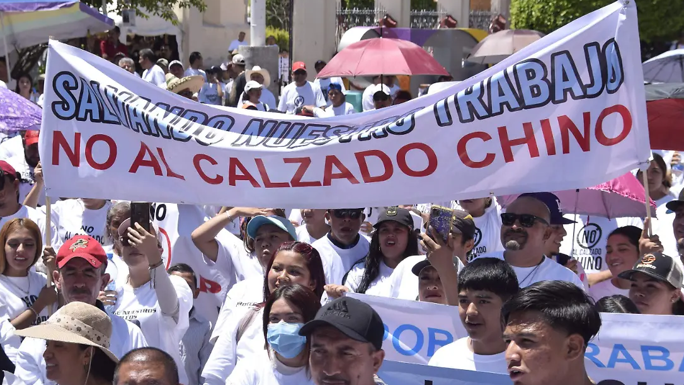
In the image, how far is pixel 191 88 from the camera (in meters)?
11.9

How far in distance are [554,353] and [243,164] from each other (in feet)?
7.73

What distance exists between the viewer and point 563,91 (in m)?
5.16

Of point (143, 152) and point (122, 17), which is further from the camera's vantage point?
point (122, 17)

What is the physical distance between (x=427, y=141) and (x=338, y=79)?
462 inches

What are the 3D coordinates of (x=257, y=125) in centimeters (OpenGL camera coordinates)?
(-44, 35, -568)

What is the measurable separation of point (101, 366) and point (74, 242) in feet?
3.30

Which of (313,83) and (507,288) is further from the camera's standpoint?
(313,83)

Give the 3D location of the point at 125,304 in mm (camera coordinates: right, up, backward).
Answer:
(-1183, -608, -5886)

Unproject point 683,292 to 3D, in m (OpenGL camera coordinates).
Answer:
(1.80, -0.53, -5.73)

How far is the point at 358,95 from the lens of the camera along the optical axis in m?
18.8

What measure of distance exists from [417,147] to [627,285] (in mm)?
1910

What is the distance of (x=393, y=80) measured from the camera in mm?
18346

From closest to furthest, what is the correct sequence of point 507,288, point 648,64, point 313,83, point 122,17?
1. point 507,288
2. point 648,64
3. point 313,83
4. point 122,17

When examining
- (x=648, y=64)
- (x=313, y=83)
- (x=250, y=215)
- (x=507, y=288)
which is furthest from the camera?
(x=313, y=83)

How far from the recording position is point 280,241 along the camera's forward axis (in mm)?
6230

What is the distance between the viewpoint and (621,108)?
5.08 m

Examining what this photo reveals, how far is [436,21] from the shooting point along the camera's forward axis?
123 feet

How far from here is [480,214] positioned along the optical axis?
7262mm

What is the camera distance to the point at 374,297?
5.30 m

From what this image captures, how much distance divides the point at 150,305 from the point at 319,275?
105 cm

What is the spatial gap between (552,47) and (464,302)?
1386mm

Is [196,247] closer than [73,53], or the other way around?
[73,53]
